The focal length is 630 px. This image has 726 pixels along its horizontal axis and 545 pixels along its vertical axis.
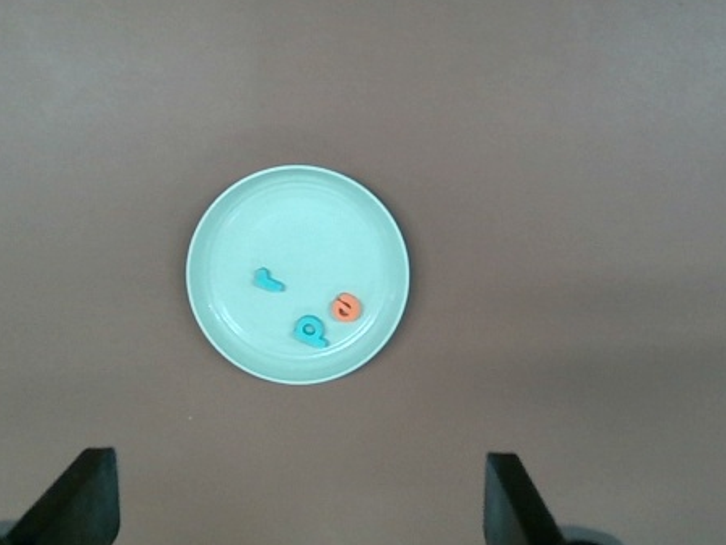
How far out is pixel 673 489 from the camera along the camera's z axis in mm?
627

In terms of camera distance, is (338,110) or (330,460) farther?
(330,460)

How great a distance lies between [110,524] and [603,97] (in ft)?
1.768

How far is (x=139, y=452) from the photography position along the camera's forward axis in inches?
24.24

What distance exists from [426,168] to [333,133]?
0.090 metres

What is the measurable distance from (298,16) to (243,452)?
41.2cm

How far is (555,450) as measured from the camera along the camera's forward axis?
2.029 feet

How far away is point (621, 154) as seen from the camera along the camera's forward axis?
56.7 cm

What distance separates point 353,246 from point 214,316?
0.143 m

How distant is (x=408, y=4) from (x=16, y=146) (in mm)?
379

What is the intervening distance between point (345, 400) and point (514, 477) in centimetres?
48.2

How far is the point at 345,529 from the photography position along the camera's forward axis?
24.89 inches

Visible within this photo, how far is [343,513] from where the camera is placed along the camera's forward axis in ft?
2.063

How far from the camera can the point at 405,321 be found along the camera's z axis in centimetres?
59.3

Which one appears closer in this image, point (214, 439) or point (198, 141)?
point (198, 141)

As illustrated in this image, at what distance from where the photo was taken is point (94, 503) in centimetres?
13.8

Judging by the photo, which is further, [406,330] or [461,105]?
[406,330]

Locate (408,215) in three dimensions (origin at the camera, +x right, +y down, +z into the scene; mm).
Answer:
(41, -52, 575)

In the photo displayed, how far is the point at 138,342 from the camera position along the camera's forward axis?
1.952 ft

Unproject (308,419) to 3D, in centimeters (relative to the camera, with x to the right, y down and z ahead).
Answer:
(-5.3, 14.1, 61.1)

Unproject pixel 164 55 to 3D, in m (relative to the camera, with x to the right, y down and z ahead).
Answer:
(-0.178, -0.194, 0.546)
